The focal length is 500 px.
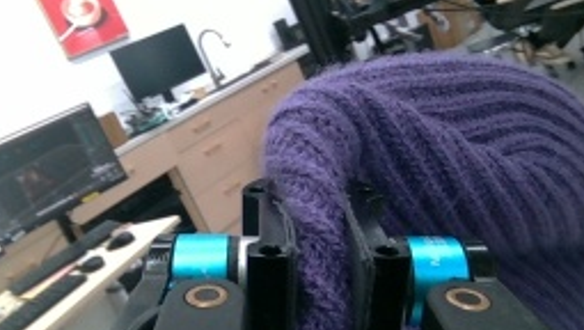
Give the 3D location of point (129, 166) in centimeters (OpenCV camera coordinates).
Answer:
(-88.7, 0.7, 265.6)

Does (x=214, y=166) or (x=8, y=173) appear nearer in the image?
(x=8, y=173)

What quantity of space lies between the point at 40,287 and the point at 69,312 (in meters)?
0.370

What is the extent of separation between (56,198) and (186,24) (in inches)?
87.86

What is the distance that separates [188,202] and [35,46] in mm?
1310

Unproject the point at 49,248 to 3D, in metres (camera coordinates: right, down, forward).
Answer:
(-1.184, 0.407, 2.322)

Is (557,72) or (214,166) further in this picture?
(557,72)

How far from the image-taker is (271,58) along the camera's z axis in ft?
13.159

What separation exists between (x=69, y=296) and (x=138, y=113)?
182.6cm

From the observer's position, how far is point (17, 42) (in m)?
2.859

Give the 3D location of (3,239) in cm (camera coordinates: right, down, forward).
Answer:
(-98.3, 25.2, 161.1)

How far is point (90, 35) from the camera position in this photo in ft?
10.393

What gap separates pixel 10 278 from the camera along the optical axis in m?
2.182

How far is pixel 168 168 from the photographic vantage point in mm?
2834

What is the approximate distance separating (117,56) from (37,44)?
1.547ft

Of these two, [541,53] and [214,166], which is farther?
[541,53]

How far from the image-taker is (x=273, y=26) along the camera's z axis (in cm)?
416.3

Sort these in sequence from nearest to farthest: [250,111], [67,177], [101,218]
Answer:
[67,177], [101,218], [250,111]

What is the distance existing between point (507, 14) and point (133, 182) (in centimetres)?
265.3

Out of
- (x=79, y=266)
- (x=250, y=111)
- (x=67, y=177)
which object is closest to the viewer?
(x=79, y=266)

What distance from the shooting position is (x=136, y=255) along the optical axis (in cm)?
150.6

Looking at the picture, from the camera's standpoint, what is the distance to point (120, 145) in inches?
106.66

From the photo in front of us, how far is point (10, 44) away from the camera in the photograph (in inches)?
111.46
